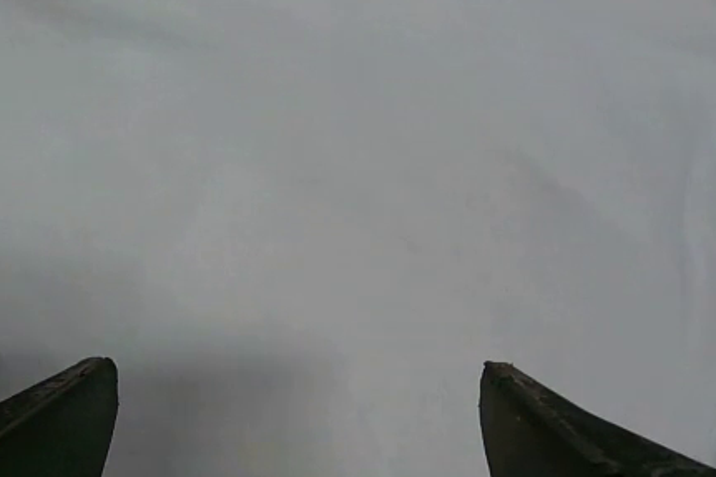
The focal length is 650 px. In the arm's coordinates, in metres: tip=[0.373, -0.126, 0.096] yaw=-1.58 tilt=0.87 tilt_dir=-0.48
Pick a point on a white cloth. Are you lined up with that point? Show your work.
White cloth: at (306, 158)
Going straight down, the gripper lands at: (184, 318)
Gap right in the image ≈ 0.046 m
Gap up in the image ≈ 0.056 m
Image right, in the arm's axes = (cos(yaw), sin(yaw)) = (cos(-1.58), sin(-1.58)) = (-0.009, -1.000)
Image up, in the arm's axes = (-sin(yaw), cos(yaw)) = (1.000, -0.009)
Move = gap right · image right + gap up · image up = 0.046 · (-0.009, -1.000) + 0.056 · (1.000, -0.009) = (0.056, -0.047) m
Target = tip + move = (0.373, -0.126) + (0.056, -0.047) = (0.429, -0.173) m
Length of the move = √(0.056² + (-0.047)²) = 0.073 m
Lined up (within 0.02 m)? 0.073 ≥ 0.02, so no
